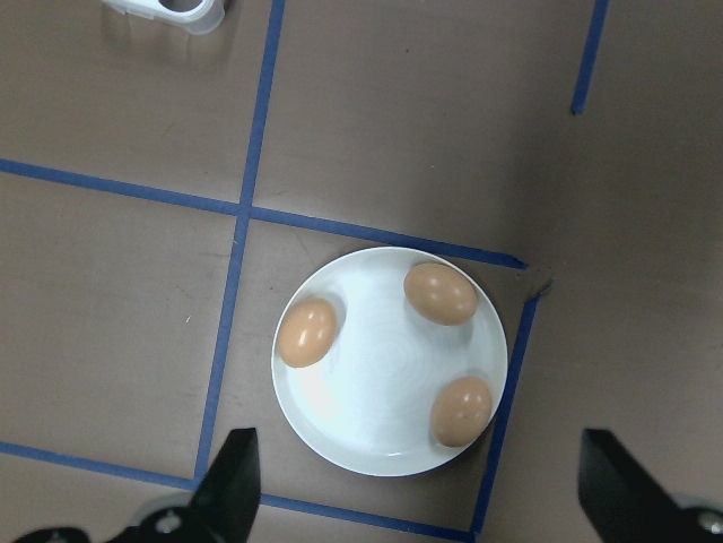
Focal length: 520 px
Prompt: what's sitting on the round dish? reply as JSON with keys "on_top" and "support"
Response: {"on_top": "three brown eggs", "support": "white plate"}

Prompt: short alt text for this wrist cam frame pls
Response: Three brown eggs on a white plate

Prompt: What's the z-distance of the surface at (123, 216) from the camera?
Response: 44.8 cm

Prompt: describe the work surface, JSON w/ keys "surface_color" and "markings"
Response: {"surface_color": "grayish brown", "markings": "blue tape lines in a grid"}

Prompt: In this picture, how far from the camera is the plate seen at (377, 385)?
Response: 45.6 cm

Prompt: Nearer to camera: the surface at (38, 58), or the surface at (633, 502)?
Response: the surface at (633, 502)

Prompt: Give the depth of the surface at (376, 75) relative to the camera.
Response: 42.8 cm

